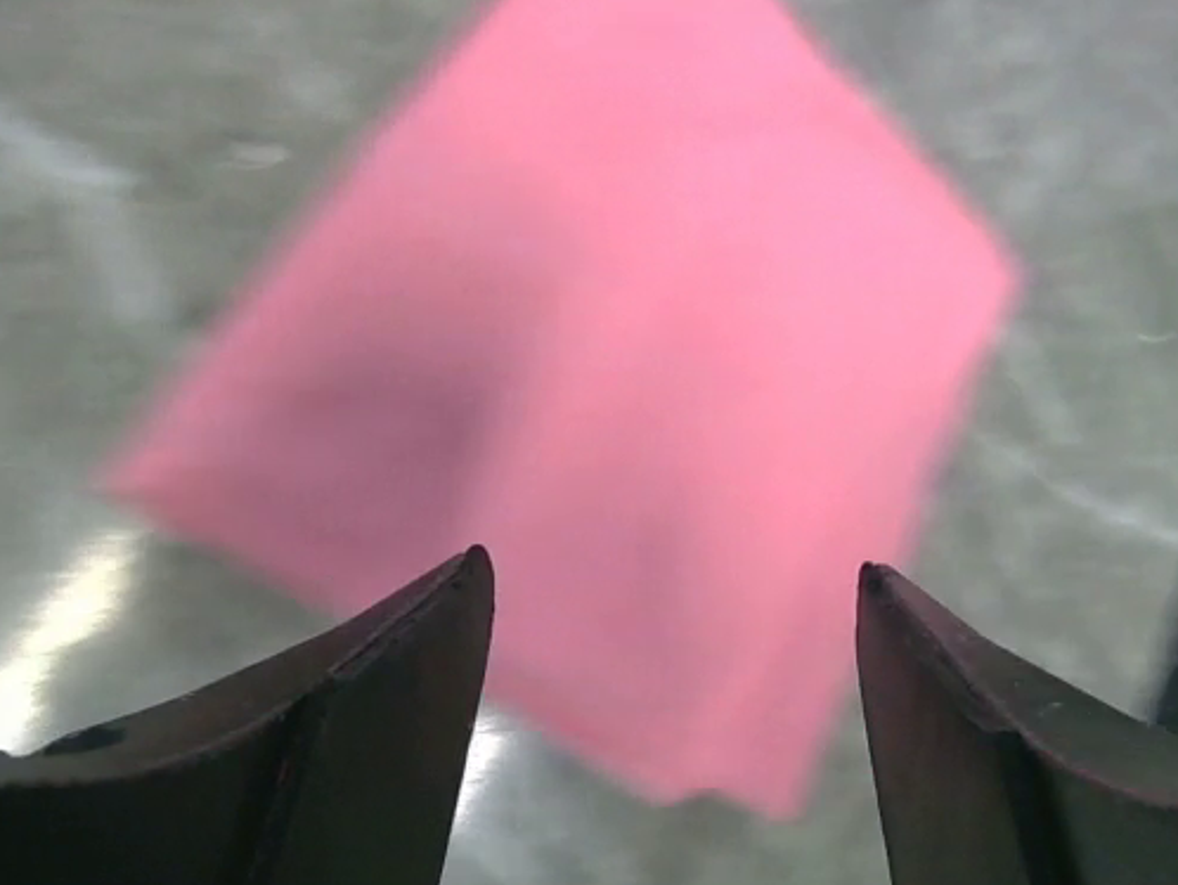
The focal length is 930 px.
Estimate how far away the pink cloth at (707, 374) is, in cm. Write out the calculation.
Actual size ≈ 22.8 cm
Edge pixels: (348, 173), (921, 495)
Size in pixels = √((921 − 348)² + (495 − 173)²) = 657 px
Depth = focal length × actual size ÷ size in pixels = 930 × 22.8 ÷ 657 = 32.3 cm
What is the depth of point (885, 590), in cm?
13.0
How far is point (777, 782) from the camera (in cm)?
32.4
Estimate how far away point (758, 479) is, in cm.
32.5
